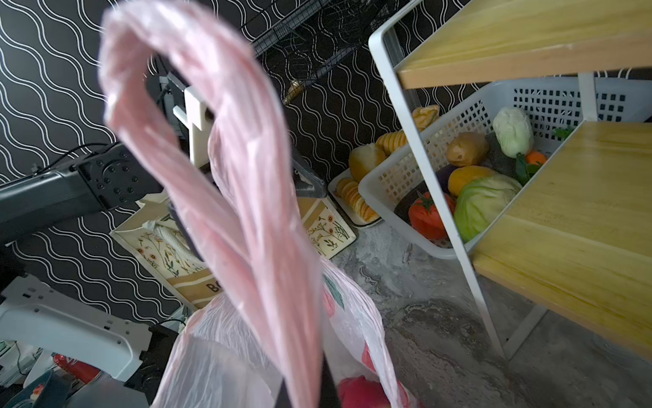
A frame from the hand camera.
**Question:** Measure the straight-line distance from the spot at pixel 51,79 to the spot at pixel 508,368.
A: 46.9 centimeters
B: 26.2 centimeters
C: 149.9 centimeters
D: 83.8 centimeters
**Answer:** D: 83.8 centimeters

**Question:** What's the length of the vector from the spot at pixel 39,213 to the spot at pixel 44,37?
A: 79.2 centimeters
B: 39.2 centimeters
**Answer:** B: 39.2 centimeters

**Question:** What's the as-the-crow-flies distance from the spot at pixel 587,43 to the spot at pixel 354,161?
A: 30.0 centimeters
B: 63.1 centimeters
**Answer:** B: 63.1 centimeters

